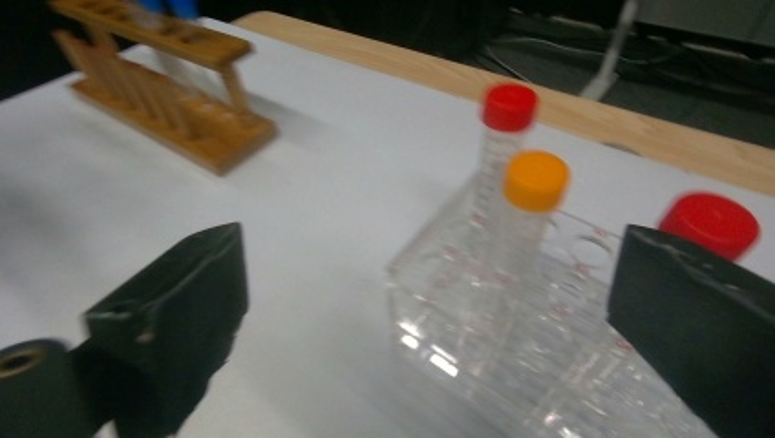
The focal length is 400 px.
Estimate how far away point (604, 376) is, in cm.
13.5
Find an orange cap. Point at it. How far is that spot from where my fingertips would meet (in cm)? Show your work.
Where the fingertips would meet: pixel (418, 241), depth ≈ 11.2 cm
Orange cap: pixel (536, 177), depth ≈ 12.9 cm
Ahead = object depth − fingertip depth = 12.9 − 11.2 = 1.7 cm
Right of the fingertips ≈ 4.0 cm
Down from the fingertips ≈ -2.0 cm
Straight-line distance = √(ahead² + right² + down²) = √(1.7² + 4.0² + (-2.0)²) = 4.8 cm
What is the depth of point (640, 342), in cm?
7.9
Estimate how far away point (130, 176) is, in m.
0.328
